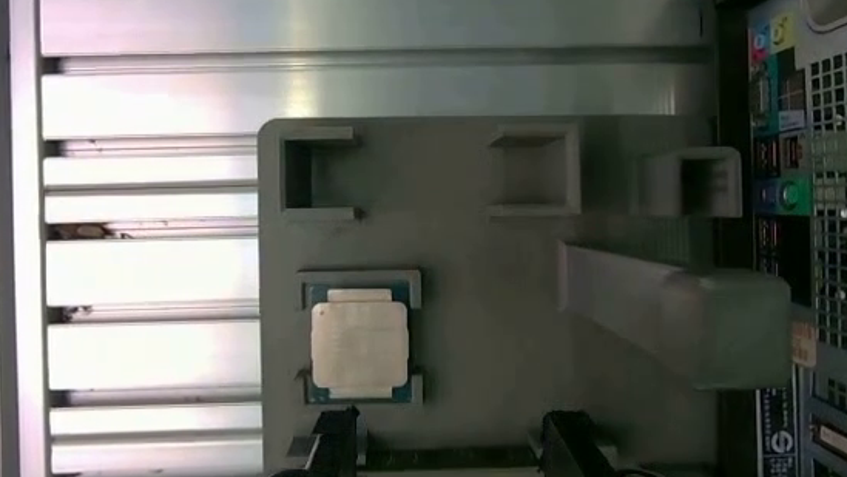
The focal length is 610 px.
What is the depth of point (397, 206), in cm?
28.6
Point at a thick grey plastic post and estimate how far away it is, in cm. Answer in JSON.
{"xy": [716, 328], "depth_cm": 15.0}
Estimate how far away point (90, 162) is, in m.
0.288
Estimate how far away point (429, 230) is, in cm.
28.6
